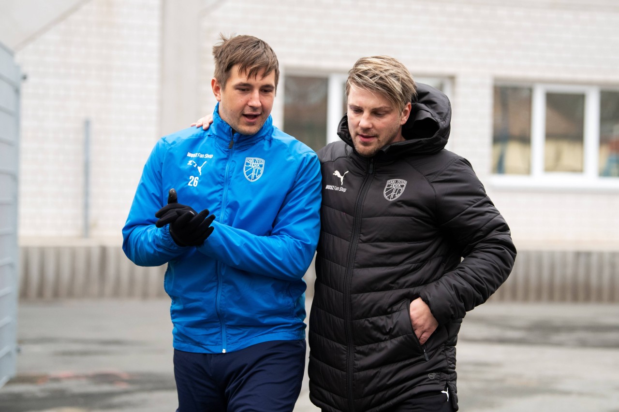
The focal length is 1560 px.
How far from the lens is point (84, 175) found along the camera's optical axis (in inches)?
783

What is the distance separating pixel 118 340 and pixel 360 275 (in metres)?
9.35

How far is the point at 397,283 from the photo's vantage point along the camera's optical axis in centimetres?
582

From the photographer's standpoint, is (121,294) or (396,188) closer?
(396,188)

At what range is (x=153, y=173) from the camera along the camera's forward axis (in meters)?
6.22

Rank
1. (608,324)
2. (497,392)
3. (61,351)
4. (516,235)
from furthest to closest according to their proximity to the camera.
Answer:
(516,235)
(608,324)
(61,351)
(497,392)

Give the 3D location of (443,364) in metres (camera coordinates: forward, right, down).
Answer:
(5.87, 0.50, 0.60)

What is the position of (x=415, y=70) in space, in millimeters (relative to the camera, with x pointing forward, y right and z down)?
(21422, 1451, -1859)

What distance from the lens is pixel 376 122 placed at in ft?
19.1

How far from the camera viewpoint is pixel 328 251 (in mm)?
6125

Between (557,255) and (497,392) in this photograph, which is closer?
(497,392)

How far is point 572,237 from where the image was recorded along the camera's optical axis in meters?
22.4

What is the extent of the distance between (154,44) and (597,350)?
7596 mm

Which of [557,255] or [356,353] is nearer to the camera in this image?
[356,353]

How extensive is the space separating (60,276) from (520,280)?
6.12 metres

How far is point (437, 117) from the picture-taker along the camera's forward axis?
19.6 ft

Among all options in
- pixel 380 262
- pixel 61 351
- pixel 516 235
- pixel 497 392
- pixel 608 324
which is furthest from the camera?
pixel 516 235

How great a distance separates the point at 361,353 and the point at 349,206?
583 mm

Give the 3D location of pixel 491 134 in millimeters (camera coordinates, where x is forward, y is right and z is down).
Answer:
(22203, 2591, -1019)

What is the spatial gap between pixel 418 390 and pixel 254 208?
0.95 m

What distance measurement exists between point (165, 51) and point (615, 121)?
23.4 feet

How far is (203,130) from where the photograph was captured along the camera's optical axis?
20.9 feet

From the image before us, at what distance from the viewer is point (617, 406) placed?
11.2m
